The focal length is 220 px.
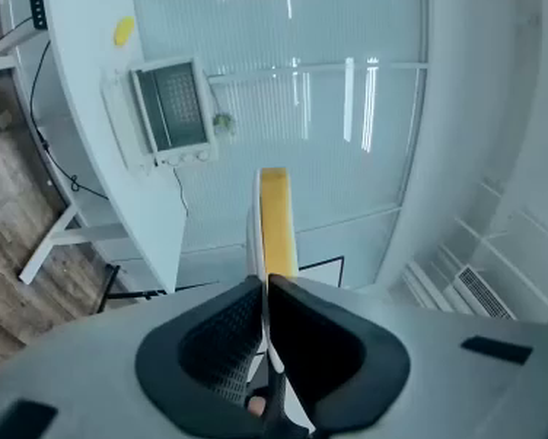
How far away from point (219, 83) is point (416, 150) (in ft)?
4.716

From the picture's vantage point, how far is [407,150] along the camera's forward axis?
4.713 ft

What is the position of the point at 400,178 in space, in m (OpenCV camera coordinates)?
(0.987, -0.283, 1.589)

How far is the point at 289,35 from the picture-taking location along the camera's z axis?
32.45 inches

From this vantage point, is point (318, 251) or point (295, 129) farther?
point (318, 251)

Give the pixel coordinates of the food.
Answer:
(276,210)

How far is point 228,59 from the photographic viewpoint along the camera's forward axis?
0.843 metres

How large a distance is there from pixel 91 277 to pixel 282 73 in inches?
71.06

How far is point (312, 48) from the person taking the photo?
0.884 m

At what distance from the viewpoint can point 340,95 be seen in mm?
1080

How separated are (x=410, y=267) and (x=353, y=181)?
69.23 inches

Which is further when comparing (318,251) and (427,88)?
(318,251)

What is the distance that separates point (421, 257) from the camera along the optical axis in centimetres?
248.5

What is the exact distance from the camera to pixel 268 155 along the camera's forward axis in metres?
1.232

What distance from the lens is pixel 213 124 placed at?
2.786ft

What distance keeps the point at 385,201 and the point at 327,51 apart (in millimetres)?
1242

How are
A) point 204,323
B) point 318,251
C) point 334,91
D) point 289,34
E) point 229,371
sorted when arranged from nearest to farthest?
point 204,323
point 229,371
point 289,34
point 334,91
point 318,251

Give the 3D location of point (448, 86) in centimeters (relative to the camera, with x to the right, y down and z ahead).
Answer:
(125.2, -84.7, 114.2)
